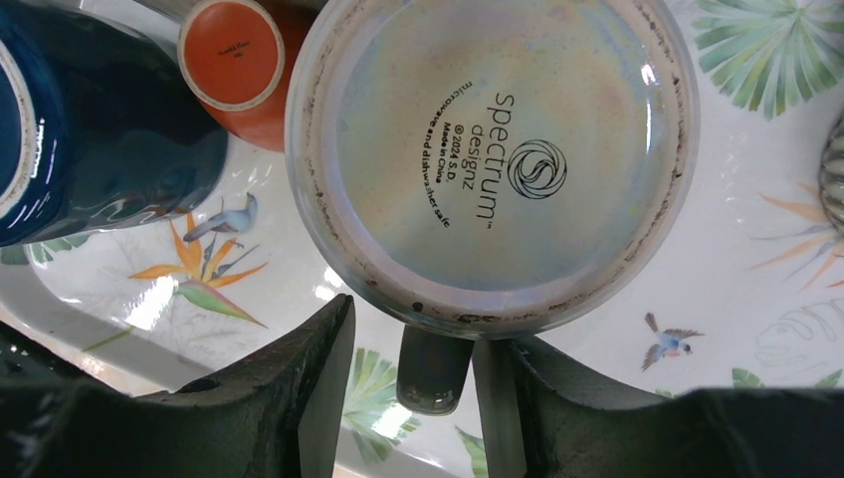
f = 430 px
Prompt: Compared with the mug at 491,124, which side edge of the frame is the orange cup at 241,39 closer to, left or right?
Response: left

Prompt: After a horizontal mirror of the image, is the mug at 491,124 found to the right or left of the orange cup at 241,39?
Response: left

